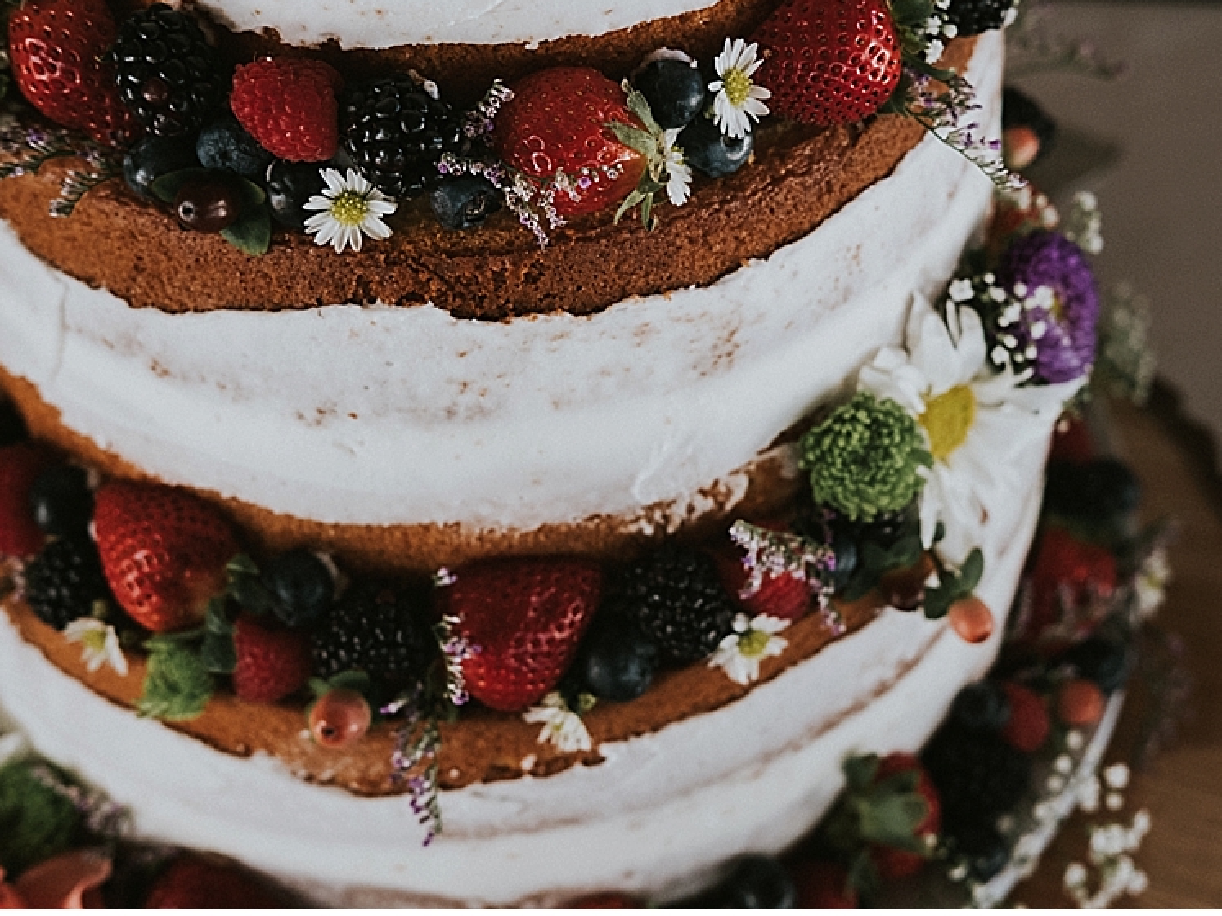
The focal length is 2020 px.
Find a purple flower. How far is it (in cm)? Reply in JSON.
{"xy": [1052, 305], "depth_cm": 45.1}
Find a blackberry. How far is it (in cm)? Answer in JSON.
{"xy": [167, 71], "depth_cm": 35.9}
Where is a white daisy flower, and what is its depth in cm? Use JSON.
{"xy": [964, 417], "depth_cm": 44.2}
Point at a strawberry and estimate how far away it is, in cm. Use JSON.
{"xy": [69, 58], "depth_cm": 36.8}
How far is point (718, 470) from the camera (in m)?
0.414
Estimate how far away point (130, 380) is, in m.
0.401
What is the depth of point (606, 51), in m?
0.371
